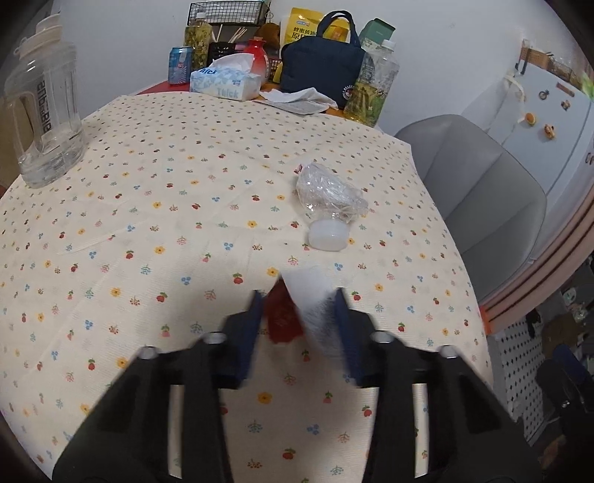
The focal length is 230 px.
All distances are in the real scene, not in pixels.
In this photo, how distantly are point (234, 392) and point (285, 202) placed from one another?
0.168 metres

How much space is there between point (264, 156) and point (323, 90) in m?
0.369

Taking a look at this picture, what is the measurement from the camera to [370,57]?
37.1cm

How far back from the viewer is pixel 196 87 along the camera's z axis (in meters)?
0.375

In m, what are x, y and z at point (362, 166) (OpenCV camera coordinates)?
(0.098, -0.106, 0.320)

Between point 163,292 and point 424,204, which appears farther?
point 424,204

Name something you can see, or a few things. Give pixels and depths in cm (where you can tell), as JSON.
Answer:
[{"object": "crushed clear plastic bottle", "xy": [329, 204]}, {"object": "flowered tablecloth", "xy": [167, 208], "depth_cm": 17.6}, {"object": "large clear water jug", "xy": [45, 115]}, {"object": "tissue box", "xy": [223, 84], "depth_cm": 36.2}]

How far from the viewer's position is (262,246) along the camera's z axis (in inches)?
6.93

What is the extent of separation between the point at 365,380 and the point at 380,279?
13.2 cm

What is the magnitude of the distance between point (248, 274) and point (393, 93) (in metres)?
0.971

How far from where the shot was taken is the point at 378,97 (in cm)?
42.7

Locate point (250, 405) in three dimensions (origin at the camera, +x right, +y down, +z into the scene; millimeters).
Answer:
(-26, 94, 101)

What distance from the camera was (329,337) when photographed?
0.103 m

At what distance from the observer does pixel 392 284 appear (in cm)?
18.4

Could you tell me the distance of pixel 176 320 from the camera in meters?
0.122

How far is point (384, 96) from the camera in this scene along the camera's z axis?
1.408 ft

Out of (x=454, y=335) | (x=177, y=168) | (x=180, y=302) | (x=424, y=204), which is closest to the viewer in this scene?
(x=180, y=302)

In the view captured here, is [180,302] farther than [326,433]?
Yes
